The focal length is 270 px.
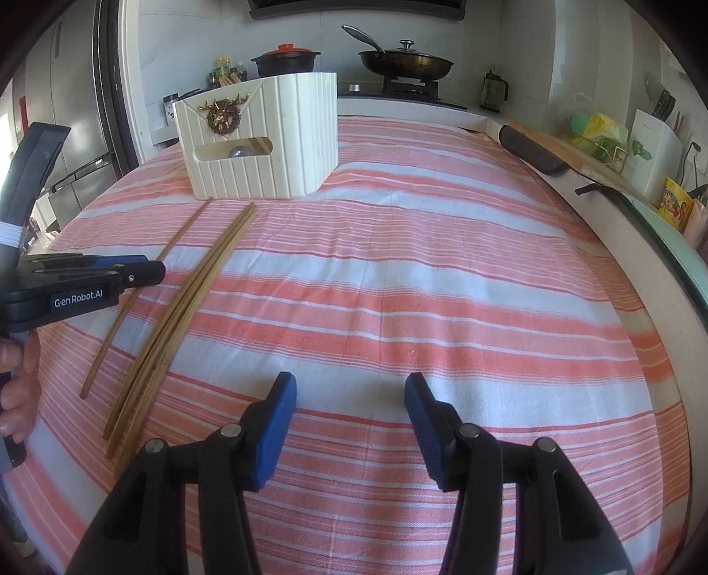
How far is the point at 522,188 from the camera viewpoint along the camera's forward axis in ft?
0.98

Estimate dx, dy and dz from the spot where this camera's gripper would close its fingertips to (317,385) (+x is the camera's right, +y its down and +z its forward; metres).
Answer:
(-0.016, 0.001, -0.005)

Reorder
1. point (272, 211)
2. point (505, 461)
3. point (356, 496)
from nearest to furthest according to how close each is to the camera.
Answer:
1. point (505, 461)
2. point (356, 496)
3. point (272, 211)

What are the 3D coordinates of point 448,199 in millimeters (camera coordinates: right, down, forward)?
(101, -108, 249)

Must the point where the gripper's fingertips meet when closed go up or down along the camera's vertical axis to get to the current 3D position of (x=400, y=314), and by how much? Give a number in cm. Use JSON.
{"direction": "up", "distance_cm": 3.1}

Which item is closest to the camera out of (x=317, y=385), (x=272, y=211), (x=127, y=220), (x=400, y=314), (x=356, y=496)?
(x=356, y=496)

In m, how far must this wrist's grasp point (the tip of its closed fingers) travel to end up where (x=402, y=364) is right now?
0.03

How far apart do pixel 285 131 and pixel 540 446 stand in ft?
0.86

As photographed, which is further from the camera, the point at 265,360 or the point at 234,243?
the point at 234,243

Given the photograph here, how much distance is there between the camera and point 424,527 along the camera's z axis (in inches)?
3.04

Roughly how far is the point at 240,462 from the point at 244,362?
2.84 inches

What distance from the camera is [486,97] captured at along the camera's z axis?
0.77 metres

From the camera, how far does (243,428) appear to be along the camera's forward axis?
0.07 m

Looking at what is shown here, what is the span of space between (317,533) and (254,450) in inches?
1.97

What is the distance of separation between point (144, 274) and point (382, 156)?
316 millimetres

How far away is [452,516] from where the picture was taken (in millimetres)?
79

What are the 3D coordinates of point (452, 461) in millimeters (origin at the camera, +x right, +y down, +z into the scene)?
(30, 45, 66)

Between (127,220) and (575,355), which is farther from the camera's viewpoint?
(127,220)

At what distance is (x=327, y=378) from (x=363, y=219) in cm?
14.3

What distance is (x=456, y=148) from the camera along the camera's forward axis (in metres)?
0.40

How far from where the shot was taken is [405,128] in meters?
0.49

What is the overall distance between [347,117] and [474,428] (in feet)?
2.30

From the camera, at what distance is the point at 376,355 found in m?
0.14

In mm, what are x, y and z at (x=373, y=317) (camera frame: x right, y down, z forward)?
(13, 7, 151)

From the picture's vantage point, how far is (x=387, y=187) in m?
0.26

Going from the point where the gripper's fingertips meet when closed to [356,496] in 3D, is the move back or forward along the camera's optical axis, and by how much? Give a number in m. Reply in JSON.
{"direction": "back", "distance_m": 0.041}

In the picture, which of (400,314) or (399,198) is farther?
(399,198)
